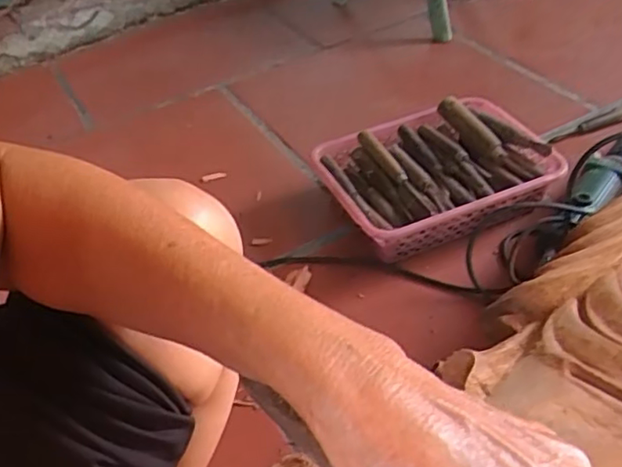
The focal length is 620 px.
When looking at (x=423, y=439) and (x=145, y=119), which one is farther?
(x=145, y=119)

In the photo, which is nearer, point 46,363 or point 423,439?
point 423,439

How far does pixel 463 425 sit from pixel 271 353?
0.227 feet

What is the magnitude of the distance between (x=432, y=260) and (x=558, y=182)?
209mm

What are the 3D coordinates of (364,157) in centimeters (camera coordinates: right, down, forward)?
(8.0, -11.3, 93.2)

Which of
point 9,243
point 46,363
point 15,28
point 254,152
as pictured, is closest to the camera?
point 9,243

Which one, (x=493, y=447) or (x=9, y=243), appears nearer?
(x=493, y=447)

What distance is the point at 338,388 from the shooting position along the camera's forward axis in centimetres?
20.8

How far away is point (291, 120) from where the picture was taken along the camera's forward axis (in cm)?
131.6

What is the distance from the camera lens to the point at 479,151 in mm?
932

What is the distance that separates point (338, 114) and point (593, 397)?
94.7 centimetres

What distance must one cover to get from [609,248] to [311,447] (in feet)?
1.590

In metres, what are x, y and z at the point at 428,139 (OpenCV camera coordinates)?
(0.182, -0.144, 0.961)

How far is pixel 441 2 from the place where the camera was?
1.253 metres

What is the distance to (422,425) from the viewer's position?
0.201m

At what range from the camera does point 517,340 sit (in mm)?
577

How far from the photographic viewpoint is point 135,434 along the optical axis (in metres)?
0.330

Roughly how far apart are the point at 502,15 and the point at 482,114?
0.538 metres

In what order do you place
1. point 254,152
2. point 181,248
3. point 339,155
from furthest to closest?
point 254,152 → point 339,155 → point 181,248

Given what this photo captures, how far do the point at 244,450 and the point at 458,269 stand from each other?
14.58 inches

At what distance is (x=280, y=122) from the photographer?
132.2 cm

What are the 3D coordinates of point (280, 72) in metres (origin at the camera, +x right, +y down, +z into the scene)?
(-0.064, -0.333, 1.289)

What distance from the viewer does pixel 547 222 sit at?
2.673 feet
